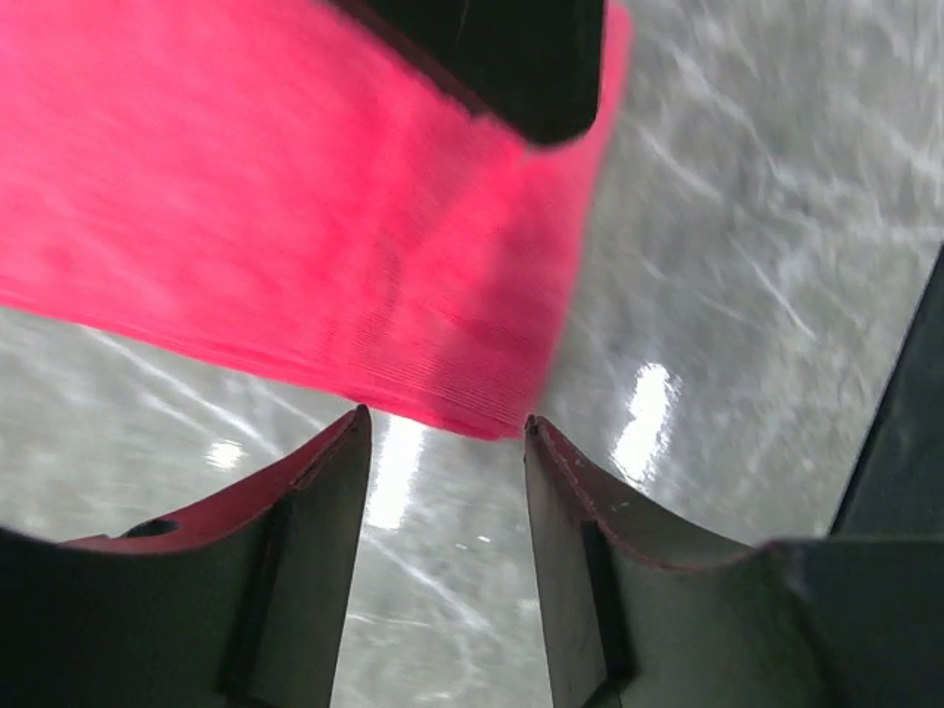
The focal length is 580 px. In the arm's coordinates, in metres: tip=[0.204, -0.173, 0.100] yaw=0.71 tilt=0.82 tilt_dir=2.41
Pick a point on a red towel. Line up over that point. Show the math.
Red towel: at (241, 191)
Spot straight below the gripper: (486, 386)
Gap right in the picture ≈ -0.101 m
Gap up in the picture ≈ 0.079 m
Picture right, in the arm's axes = (cos(yaw), sin(yaw)) = (cos(0.71), sin(0.71)) = (0.758, 0.652)
Picture up, in the arm's axes = (-sin(yaw), cos(yaw)) = (-0.652, 0.758)
Move = gap right * picture right + gap up * picture up = -0.101 * (0.758, 0.652) + 0.079 * (-0.652, 0.758) = (-0.128, -0.006) m
Target = tip + move = (0.204, -0.173) + (-0.128, -0.006) = (0.076, -0.179) m
Distance to move = sqrt((-0.128)^2 + (-0.006)^2) = 0.128 m
Lined up before moving (within 0.02 m)? 0.128 >= 0.02, so no
